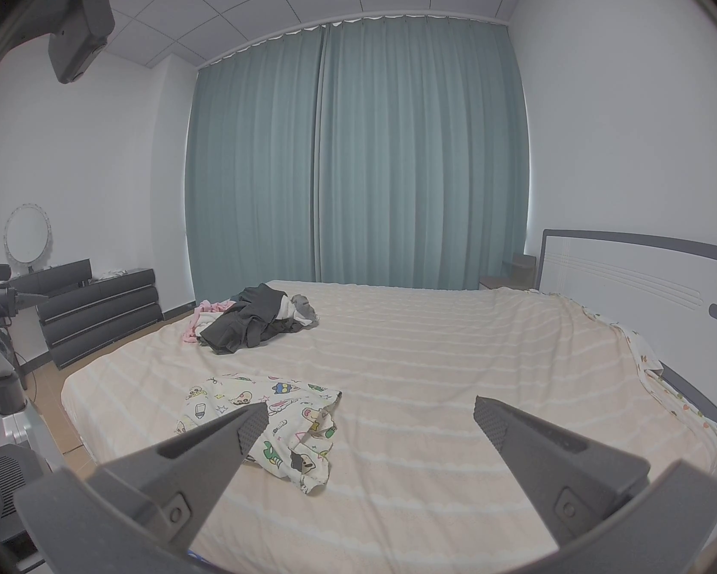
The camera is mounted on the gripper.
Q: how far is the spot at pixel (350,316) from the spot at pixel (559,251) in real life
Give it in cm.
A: 132.4
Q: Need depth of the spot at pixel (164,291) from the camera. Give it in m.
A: 1.890
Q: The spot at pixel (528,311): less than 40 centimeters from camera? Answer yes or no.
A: no
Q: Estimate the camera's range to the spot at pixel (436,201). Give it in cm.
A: 158.3
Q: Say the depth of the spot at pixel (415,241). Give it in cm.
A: 168.8
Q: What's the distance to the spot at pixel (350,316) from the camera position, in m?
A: 0.967
